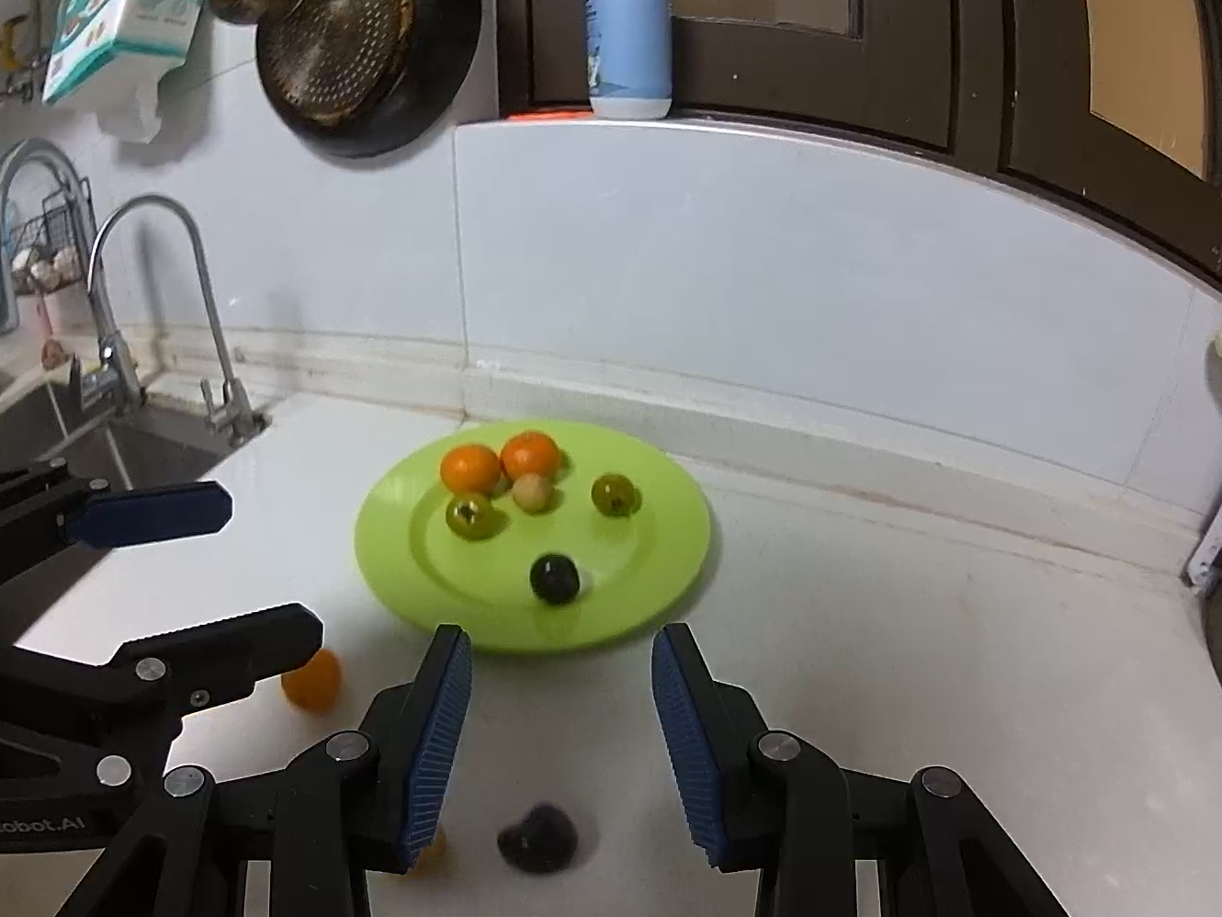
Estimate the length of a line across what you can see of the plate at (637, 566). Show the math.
Actual span ≈ 21.4 cm
Edge pixels: (355, 537), (709, 537)
Apparent span = 709 - 355 = 354 px
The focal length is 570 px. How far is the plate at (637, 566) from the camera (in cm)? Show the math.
Distance = focal length * actual span / apparent span = 570 * 21.4 / 354 = 34.5 cm
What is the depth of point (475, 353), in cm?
46.8
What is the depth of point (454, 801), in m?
0.22
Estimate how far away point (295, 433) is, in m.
0.48
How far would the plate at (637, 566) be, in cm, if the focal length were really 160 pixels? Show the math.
Distance = focal length * actual span / apparent span = 160 * 21.4 / 354 = 9.7 cm
